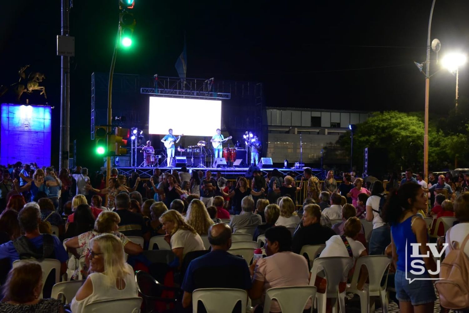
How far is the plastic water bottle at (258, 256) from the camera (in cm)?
528.7
